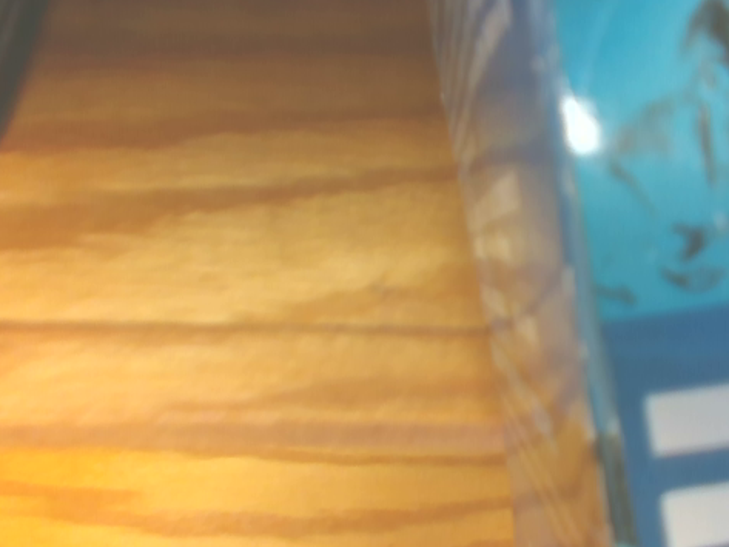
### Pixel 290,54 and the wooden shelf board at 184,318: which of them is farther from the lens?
pixel 290,54

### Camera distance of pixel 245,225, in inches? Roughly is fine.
approx. 7 inches

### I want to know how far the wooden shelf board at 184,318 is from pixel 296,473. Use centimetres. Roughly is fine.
approx. 4 centimetres

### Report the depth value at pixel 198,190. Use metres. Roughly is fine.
approx. 0.19 metres

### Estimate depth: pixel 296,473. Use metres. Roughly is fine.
approx. 0.17 metres

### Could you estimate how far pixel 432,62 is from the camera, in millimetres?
approx. 206 millimetres

